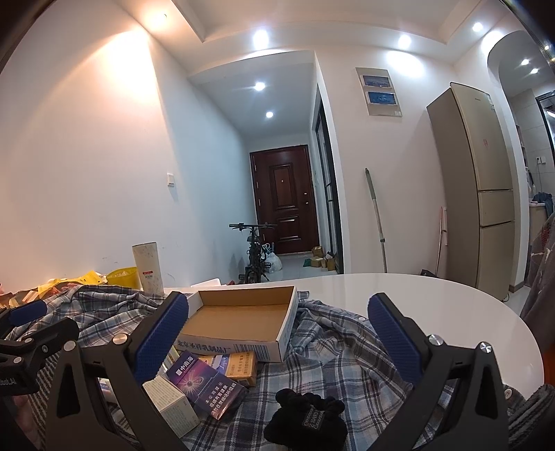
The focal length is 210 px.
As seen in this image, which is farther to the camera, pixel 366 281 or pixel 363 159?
pixel 363 159

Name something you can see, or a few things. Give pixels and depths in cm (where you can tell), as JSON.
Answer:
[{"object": "white bench", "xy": [433, 301], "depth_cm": 33.5}, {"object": "black fuzzy scrunchie", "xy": [307, 416]}]

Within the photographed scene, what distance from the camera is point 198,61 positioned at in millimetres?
1440

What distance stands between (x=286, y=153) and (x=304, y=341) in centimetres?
426.1

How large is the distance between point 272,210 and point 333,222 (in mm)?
1690

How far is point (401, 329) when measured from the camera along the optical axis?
69mm

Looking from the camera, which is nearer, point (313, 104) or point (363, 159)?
point (363, 159)

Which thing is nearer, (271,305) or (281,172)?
(271,305)

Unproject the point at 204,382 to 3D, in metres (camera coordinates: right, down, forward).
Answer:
(-0.080, 0.167, 0.182)

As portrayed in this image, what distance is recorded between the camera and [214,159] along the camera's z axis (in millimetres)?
2351

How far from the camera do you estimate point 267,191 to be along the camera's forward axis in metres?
4.28

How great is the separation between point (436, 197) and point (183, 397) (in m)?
1.98

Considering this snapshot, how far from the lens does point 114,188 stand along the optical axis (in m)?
0.86

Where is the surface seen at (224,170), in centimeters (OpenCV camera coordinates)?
(-67.9, -79.9, 265.2)

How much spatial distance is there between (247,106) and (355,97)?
1749 mm

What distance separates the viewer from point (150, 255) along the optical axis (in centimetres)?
54.7

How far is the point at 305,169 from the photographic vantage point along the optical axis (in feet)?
13.62

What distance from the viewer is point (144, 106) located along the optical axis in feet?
3.40
